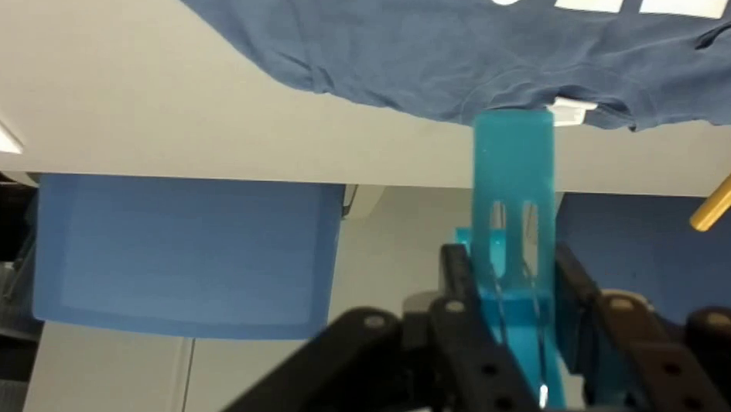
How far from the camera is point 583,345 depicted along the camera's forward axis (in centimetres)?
12.9

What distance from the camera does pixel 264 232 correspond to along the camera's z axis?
0.964m

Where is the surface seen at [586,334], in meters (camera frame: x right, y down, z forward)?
(0.051, 0.030, 0.127)

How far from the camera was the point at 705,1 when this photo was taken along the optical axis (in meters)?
0.342

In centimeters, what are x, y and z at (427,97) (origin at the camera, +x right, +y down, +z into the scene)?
(5.1, -9.0, 46.7)

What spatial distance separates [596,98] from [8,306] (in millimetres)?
1635

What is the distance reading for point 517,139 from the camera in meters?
0.163

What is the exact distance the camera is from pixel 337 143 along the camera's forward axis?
0.572 meters

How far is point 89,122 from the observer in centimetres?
56.5

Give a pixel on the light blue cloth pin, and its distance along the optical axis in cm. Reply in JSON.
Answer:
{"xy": [513, 161], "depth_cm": 16.2}

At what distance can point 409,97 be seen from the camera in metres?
0.472

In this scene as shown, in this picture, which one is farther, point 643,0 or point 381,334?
point 643,0

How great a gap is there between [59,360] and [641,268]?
1.167 metres

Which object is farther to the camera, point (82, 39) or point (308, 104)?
point (308, 104)

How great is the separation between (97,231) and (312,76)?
648mm

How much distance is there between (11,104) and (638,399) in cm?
59.1

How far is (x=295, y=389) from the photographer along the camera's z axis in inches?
3.92
